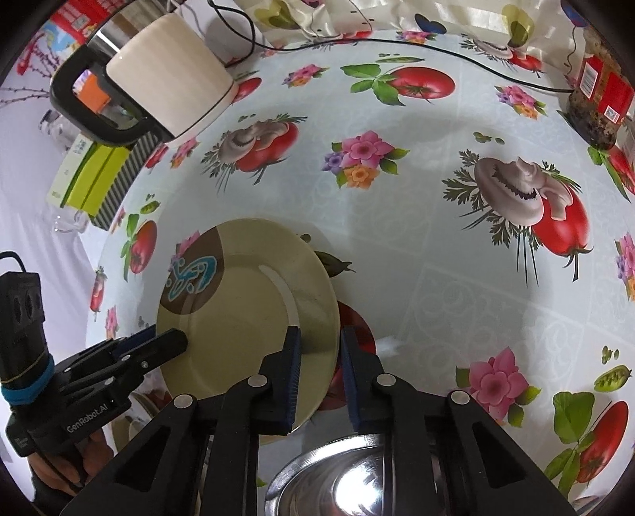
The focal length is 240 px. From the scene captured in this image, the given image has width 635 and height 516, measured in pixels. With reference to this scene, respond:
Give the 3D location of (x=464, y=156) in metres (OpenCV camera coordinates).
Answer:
(0.102, -0.078, 0.133)

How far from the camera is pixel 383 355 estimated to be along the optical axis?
121 millimetres

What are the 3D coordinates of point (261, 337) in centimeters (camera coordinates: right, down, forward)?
(-3.4, 4.1, 14.2)

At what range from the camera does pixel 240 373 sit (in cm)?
14.0

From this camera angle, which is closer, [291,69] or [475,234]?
[475,234]

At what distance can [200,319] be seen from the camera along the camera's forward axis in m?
0.162

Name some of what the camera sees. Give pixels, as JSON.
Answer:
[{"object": "steel bowl", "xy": [357, 480]}]

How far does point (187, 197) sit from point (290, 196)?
0.130 m

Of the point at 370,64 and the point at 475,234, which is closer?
the point at 475,234

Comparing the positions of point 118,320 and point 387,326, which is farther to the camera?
point 118,320

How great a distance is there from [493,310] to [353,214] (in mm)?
102

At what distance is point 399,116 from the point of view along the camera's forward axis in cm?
16.0

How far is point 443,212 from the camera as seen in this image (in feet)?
0.425

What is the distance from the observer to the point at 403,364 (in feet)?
0.382

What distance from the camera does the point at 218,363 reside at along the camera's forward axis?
5.77 inches

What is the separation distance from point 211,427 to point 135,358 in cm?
10.2

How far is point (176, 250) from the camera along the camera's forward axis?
8.12 inches

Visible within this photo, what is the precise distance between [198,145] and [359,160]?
0.706 feet
